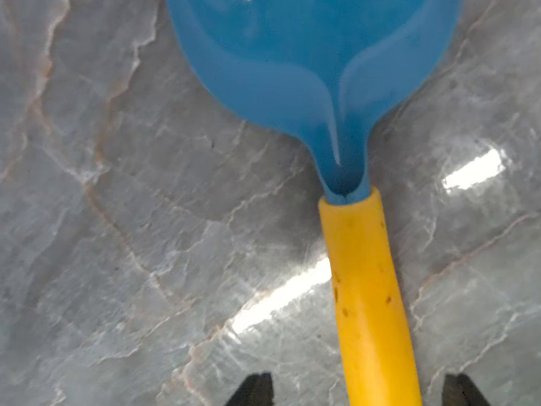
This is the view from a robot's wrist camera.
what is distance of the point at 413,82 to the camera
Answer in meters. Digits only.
0.084
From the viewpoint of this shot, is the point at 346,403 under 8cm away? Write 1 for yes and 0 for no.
0
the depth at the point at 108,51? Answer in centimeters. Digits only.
11.0
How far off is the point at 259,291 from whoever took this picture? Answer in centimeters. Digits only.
12.9
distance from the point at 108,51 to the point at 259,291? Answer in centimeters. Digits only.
8.0
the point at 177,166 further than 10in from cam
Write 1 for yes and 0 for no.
0
